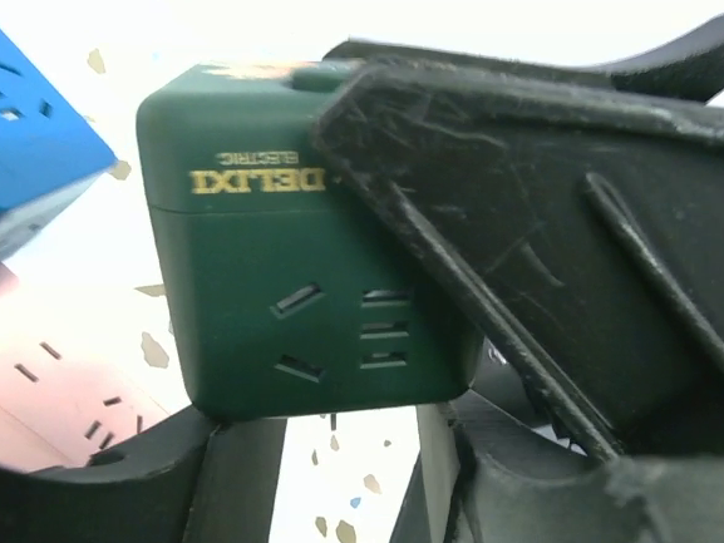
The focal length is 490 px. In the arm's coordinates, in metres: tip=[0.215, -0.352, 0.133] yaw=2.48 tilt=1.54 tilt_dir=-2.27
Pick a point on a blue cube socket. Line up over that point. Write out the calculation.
Blue cube socket: pixel (37, 153)
Where the gripper would land: (138, 451)
Offset right in the picture: about -0.093 m
Offset up in the picture: about 0.037 m
Picture right, in the arm's axes = (cos(yaw), sin(yaw)) = (cos(2.48), sin(2.48)) = (-0.789, 0.614)
Picture up, in the arm's axes = (-sin(yaw), cos(yaw)) = (-0.614, -0.789)
Move = offset right * picture right + offset up * picture up = -0.093 * (-0.789, 0.614) + 0.037 * (-0.614, -0.789) = (0.051, -0.086) m
Goal = tip + move = (0.215, -0.352) + (0.051, -0.086) = (0.266, -0.438) m
Length of the move = sqrt(0.051^2 + (-0.086)^2) = 0.100 m
Lined up to begin with (within 0.02 m)? 0.100 >= 0.02, so no
